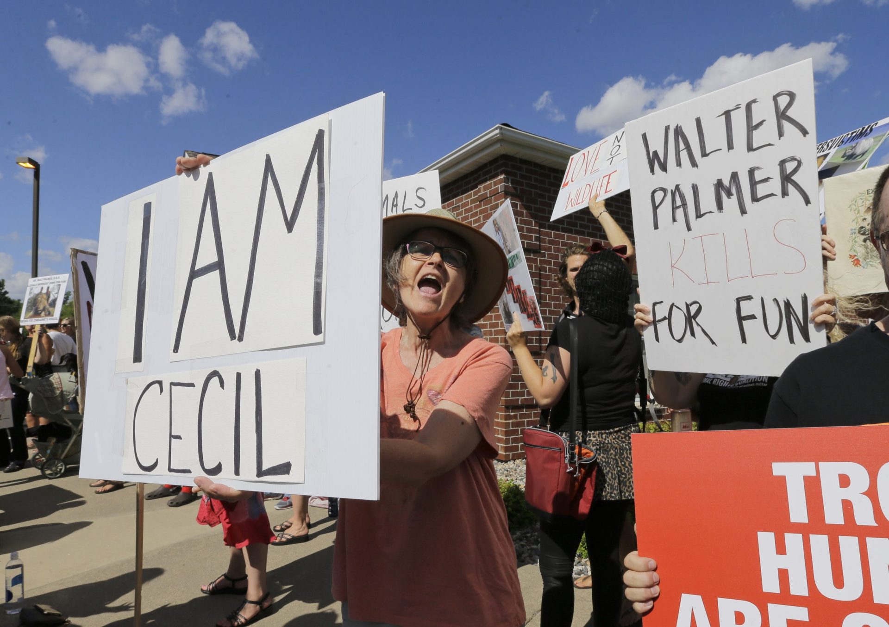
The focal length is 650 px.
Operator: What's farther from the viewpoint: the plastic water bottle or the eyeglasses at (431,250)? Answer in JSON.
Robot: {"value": "plastic water bottle"}
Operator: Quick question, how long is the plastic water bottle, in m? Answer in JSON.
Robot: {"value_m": 0.25}
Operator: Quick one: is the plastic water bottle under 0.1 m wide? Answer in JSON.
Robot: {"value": true}
